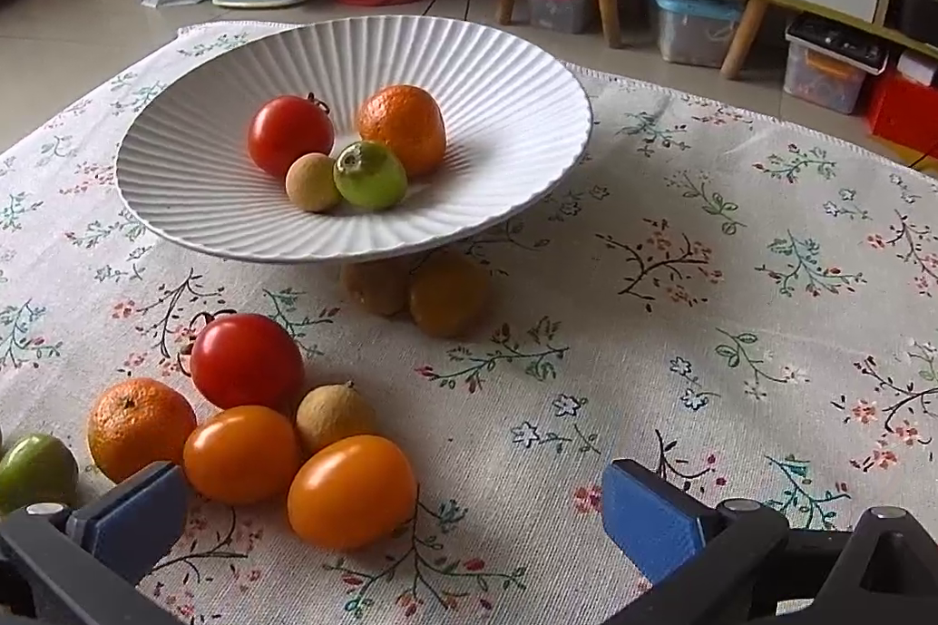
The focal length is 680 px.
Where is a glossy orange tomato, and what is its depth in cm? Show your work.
Location: (356, 490)
Edge pixels: (290, 524), (409, 464)
Size in pixels = √((409 - 290)² + (524 - 464)²) = 133 px
Actual size ≈ 3.7 cm
Distance = focal length × actual size / size in pixels = 680 × 3.7 / 133 = 18.9 cm
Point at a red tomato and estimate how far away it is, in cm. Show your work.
Location: (245, 359)
Edge pixels: (189, 362), (302, 360)
Size in pixels = √((302 - 189)² + (362 - 360)²) = 113 px
Actual size ≈ 3.7 cm
Distance = focal length × actual size / size in pixels = 680 × 3.7 / 113 = 22.3 cm
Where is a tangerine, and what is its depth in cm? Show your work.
Location: (401, 118)
Edge pixels: (371, 96), (444, 154)
Size in pixels = √((444 - 371)² + (154 - 96)²) = 93 px
Actual size ≈ 4.0 cm
Distance = focal length × actual size / size in pixels = 680 × 4.0 / 93 = 29.2 cm
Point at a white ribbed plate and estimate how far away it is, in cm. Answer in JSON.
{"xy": [517, 113], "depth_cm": 29.6}
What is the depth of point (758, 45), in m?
1.020
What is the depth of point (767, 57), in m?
1.034
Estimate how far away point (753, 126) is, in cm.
32.7
